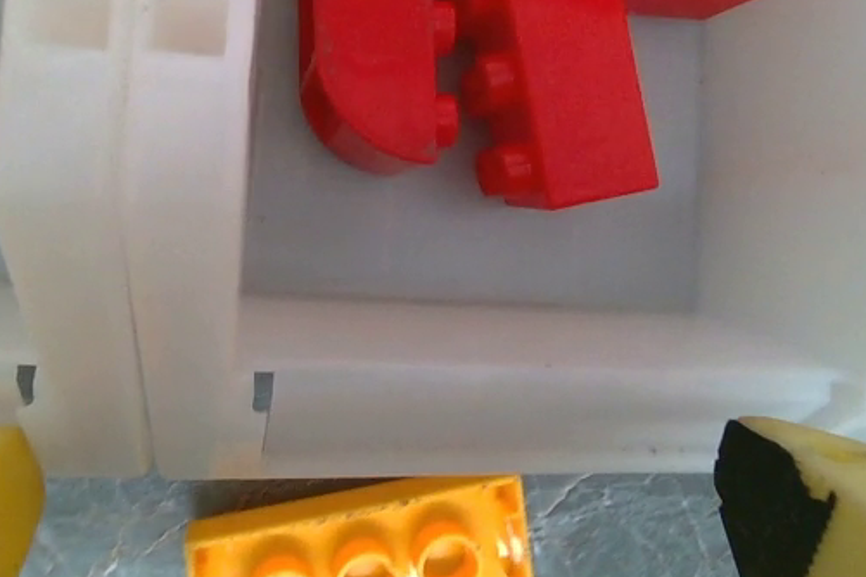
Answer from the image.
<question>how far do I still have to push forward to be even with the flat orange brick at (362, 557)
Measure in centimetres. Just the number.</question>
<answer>1.3</answer>
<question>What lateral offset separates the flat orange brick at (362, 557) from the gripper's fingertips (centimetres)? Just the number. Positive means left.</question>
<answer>+0.3</answer>
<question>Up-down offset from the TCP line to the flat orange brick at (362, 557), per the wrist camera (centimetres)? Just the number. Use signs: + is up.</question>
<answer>-3.8</answer>
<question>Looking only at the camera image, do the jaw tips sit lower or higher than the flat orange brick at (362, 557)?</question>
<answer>higher</answer>
